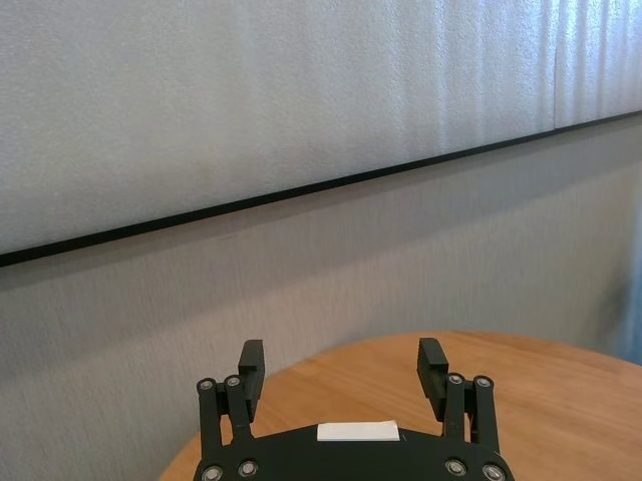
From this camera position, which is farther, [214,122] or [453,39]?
[453,39]

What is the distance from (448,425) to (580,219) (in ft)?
3.243

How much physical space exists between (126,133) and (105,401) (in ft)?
0.963

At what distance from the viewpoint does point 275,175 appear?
47.5 cm

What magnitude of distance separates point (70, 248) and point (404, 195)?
45.1 cm

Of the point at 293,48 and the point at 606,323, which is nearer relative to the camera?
the point at 293,48

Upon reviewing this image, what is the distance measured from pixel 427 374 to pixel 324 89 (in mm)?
409

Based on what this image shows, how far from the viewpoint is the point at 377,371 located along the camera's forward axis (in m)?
0.517

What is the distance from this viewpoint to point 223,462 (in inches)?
3.92

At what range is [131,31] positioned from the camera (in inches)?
14.55

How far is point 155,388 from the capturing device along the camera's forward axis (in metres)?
0.464

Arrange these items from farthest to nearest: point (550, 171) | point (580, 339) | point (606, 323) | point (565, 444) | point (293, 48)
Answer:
point (606, 323) > point (580, 339) > point (550, 171) > point (293, 48) > point (565, 444)

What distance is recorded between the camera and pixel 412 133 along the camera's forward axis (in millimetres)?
573

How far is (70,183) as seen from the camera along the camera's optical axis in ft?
1.207

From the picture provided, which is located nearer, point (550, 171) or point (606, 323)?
point (550, 171)

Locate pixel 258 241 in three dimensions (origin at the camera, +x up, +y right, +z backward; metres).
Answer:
(0.005, -0.073, -0.499)

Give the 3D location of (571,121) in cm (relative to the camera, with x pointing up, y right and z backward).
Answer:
(24.7, 51.1, -78.2)

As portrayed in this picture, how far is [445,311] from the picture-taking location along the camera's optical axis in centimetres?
71.8

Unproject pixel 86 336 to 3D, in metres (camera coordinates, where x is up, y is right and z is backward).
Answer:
(-0.097, -0.244, -0.415)

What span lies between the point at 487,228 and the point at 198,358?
55.7 cm

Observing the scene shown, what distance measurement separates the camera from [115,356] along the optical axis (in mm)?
434

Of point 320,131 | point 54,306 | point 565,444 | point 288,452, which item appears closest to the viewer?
point 288,452

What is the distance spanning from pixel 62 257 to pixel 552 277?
37.23 inches
